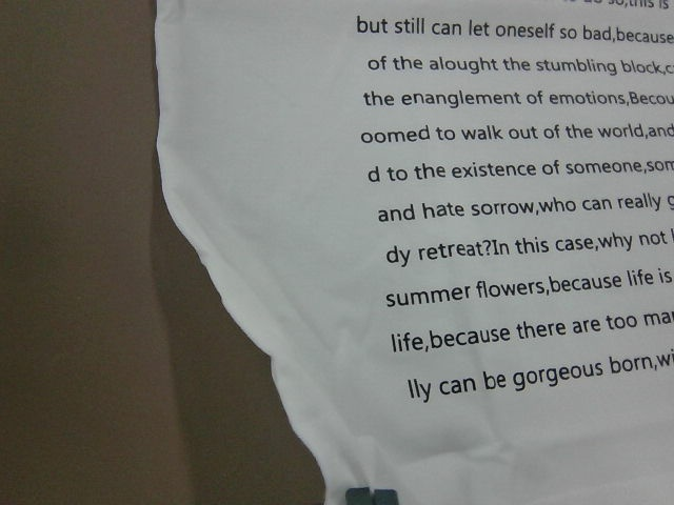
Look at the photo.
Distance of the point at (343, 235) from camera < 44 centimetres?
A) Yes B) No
A
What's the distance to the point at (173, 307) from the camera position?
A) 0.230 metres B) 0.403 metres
A
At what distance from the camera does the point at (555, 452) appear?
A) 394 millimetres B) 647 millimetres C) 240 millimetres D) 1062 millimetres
C
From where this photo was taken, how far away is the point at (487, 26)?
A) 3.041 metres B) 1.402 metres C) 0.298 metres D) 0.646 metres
C
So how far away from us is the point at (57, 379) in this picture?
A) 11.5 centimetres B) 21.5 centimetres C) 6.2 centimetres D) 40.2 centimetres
B
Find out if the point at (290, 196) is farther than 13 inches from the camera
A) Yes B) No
B
